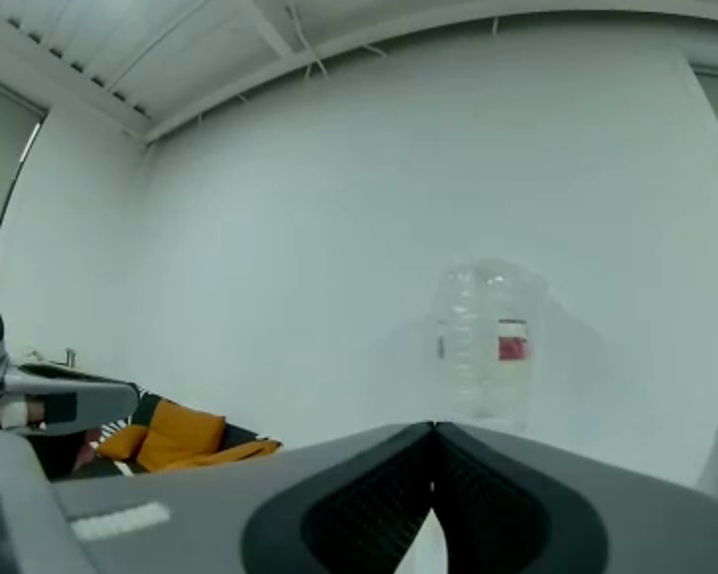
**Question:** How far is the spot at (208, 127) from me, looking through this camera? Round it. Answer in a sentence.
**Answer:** It's about 2.43 m away.

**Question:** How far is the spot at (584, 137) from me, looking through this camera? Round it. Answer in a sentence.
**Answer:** It's about 0.92 m away.

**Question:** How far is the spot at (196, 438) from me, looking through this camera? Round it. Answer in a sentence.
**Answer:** It's about 1.36 m away.

